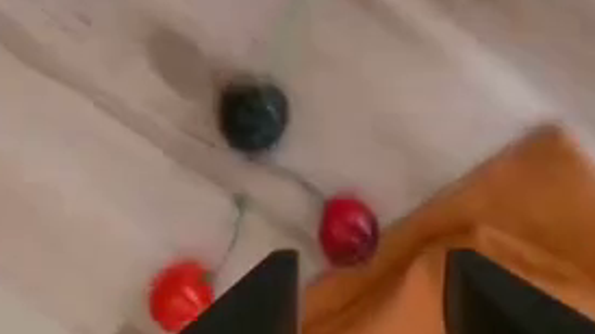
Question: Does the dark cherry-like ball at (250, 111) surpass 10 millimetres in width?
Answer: Yes.

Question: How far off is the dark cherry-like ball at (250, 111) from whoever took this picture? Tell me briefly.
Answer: Maybe 221 millimetres.

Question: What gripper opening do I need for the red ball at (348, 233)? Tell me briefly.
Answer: About 20 millimetres across.

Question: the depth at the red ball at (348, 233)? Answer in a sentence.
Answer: I'd estimate 235 millimetres.

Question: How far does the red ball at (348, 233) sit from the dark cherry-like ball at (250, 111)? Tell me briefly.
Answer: Straight line: 52 millimetres.

